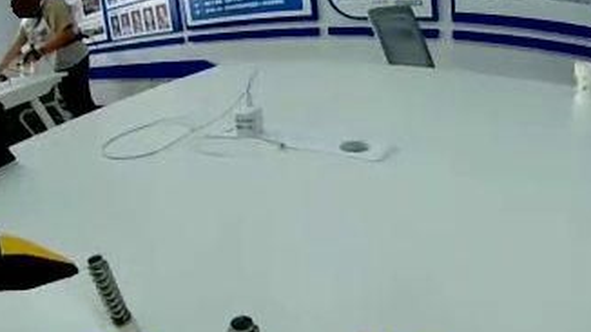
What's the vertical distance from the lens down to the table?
Around 7.8 in
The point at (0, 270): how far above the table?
Around 3.8 in
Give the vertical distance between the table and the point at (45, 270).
Around 3.3 in
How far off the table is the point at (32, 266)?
Around 3.6 in
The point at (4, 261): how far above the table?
Around 3.9 in
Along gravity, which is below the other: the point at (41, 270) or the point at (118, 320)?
The point at (118, 320)
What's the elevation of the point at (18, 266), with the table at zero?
Around 3.7 in
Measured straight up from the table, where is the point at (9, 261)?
Around 3.9 in
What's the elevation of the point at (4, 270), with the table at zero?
Around 3.7 in
